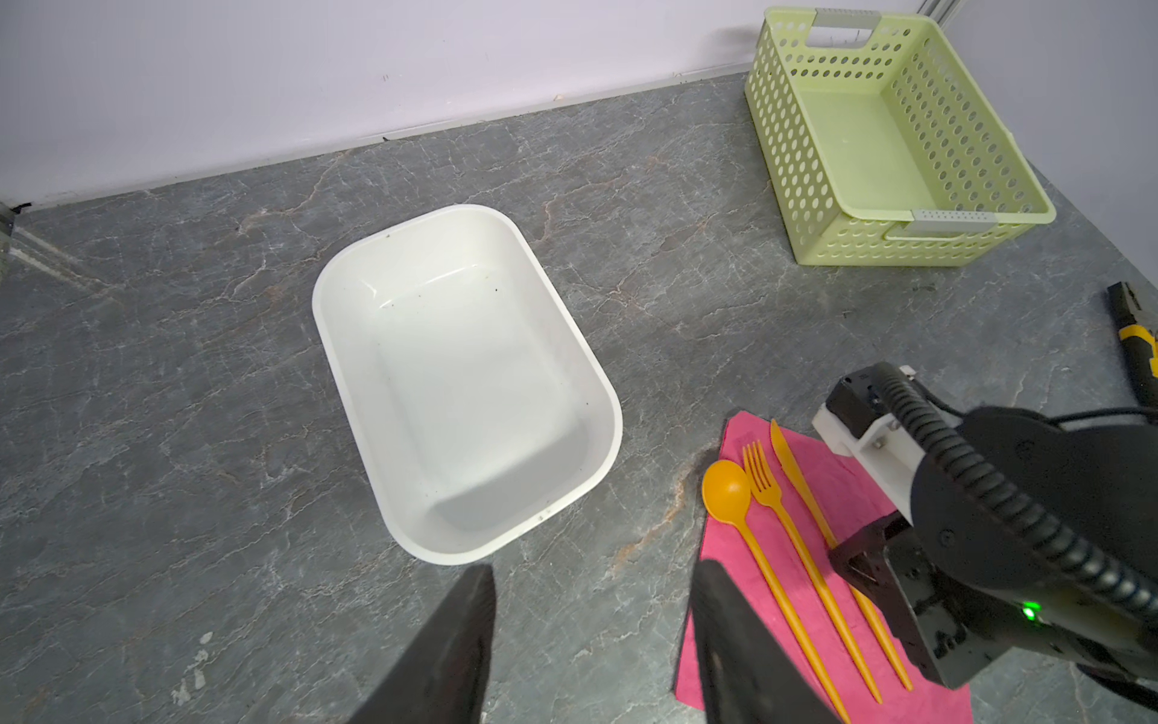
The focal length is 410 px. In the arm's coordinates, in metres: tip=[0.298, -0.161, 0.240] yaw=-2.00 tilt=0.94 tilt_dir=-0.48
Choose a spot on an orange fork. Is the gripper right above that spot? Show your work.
Orange fork: pixel (766, 489)
Going straight down, the gripper lands at: (561, 585)
Error right in the image ≈ 0.163 m
Error up in the image ≈ 0.062 m
Image right, in the arm's axes = (cos(yaw), sin(yaw)) = (cos(-2.00), sin(-2.00)) = (-0.416, -0.909)
Image up, in the arm's axes = (-sin(yaw), cos(yaw)) = (0.909, -0.416)
Move = error right × image right + error up × image up = 0.163 × (-0.416, -0.909) + 0.062 × (0.909, -0.416) = (-0.011, -0.174) m
Target = tip + move = (0.298, -0.161) + (-0.011, -0.174) = (0.287, -0.335) m
Distance to move = √((-0.011)² + (-0.174)²) = 0.174 m
Lined up (within 0.02 m)? 0.174 ≥ 0.02, so no
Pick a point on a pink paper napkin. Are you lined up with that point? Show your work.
Pink paper napkin: pixel (850, 499)
Going straight down, the gripper lands at: (561, 585)
Error right in the image ≈ 0.233 m
Error up in the image ≈ 0.055 m
Image right, in the arm's axes = (cos(yaw), sin(yaw)) = (cos(-2.00), sin(-2.00)) = (-0.416, -0.909)
Image up, in the arm's axes = (-sin(yaw), cos(yaw)) = (0.909, -0.416)
Move = error right × image right + error up × image up = 0.233 × (-0.416, -0.909) + 0.055 × (0.909, -0.416) = (-0.047, -0.235) m
Target = tip + move = (0.298, -0.161) + (-0.047, -0.235) = (0.251, -0.396) m
Distance to move = √((-0.047)² + (-0.235)²) = 0.240 m
Lined up (within 0.02 m)? 0.240 ≥ 0.02, so no
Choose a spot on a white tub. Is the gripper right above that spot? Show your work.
White tub: pixel (480, 400)
Going straight down, the gripper lands at: (561, 585)
Error right in the image ≈ -0.071 m
Error up in the image ≈ 0.128 m
Image right, in the arm's axes = (cos(yaw), sin(yaw)) = (cos(-2.00), sin(-2.00)) = (-0.416, -0.909)
Image up, in the arm's axes = (-sin(yaw), cos(yaw)) = (0.909, -0.416)
Move = error right × image right + error up × image up = -0.071 × (-0.416, -0.909) + 0.128 × (0.909, -0.416) = (0.146, 0.011) m
Target = tip + move = (0.298, -0.161) + (0.146, 0.011) = (0.444, -0.150) m
Distance to move = √(0.146² + 0.011²) = 0.146 m
Lined up (within 0.02 m)? 0.146 ≥ 0.02, so no
